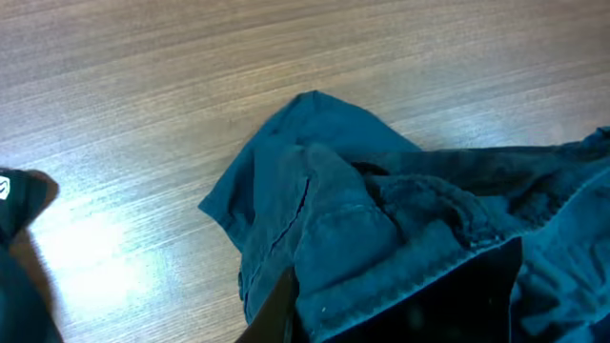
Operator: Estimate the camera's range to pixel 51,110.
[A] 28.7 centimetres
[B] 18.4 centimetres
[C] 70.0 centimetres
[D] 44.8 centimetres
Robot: [A] 28.7 centimetres
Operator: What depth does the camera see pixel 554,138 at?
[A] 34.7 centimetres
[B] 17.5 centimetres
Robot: [A] 34.7 centimetres
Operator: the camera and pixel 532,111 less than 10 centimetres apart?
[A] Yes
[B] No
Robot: [B] No
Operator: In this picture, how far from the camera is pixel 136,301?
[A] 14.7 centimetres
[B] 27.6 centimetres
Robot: [B] 27.6 centimetres
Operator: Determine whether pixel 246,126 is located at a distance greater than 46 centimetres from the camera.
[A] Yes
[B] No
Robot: [B] No
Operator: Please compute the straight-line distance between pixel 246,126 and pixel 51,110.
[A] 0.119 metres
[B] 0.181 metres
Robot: [B] 0.181 metres
